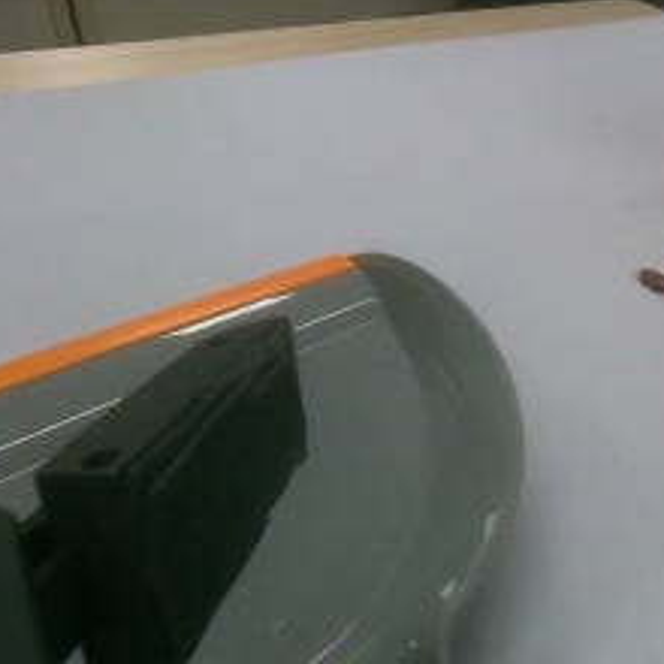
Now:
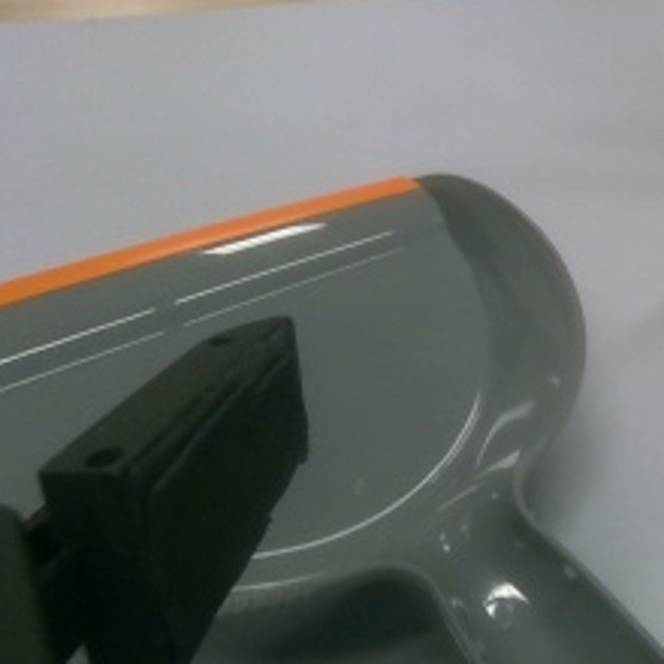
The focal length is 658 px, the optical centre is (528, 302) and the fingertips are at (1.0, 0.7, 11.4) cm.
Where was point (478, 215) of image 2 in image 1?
[411, 296]
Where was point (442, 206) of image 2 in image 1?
[377, 286]
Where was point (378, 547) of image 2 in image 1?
out of view
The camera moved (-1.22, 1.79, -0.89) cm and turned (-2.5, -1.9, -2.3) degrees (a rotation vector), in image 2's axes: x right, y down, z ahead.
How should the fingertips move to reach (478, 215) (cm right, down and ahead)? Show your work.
Same point in image 1: (411, 296)
Lens distortion: small
With the camera's turn undone = (411, 296) rotated by (2.5, 1.9, 2.3) degrees = (434, 263)
Parallax in y = 263 − 215 = 48 px
Pixels from centre = 263 − 302 = -39 px
Depth = (focal length × move down − pixels from centre × move ahead) / parallax = (658 × 1.79 − (-39) × (-0.89)) / 48 = (1177.82 − 34.71) / 48 = 1143.11 / 48 = 23.8 cm
Right of the camera = (x − centre x) × depth / focal length = (478 − 528) × 23.8 / 658 = -1.8 cm
Down from the camera = (y − centre y) × depth / focal length = (215 − 302) × 23.8 / 658 = -3.1 cm
From the fingertips = (right, down, depth) − fingertips = (-1.8, -3.1, 23.8) − (1.0, 0.7, 11.4) = (-2.8, -3.8, 12.4) cm
Between the fingers? no
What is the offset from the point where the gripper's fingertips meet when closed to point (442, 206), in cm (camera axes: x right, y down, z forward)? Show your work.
Same point in image 1: (377, 286)
Lens distortion: small
With the camera's turn undone = (377, 286) rotated by (2.5, 1.9, 2.3) degrees = (401, 252)
Parallax in y = 252 − 206 = 46 px
Pixels from centre = 252 − 302 = -50 px
Depth = (focal length × move down − pixels from centre × move ahead) / parallax = (658 × 1.79 − (-50) × (-0.89)) / 46 = (1177.82 − 44.5) / 46 = 1133.32 / 46 = 24.6 cm
Right of the camera = (x − centre x) × depth / focal length = (442 − 528) × 24.6 / 658 = -3.2 cm
Down from the camera = (y − centre y) × depth / focal length = (206 − 302) × 24.6 / 658 = -3.6 cm
From the fingertips = (right, down, depth) − fingertips = (-3.2, -3.6, 24.6) − (1.0, 0.7, 11.4) = (-4.2, -4.3, 13.2) cm
Between the fingers? no
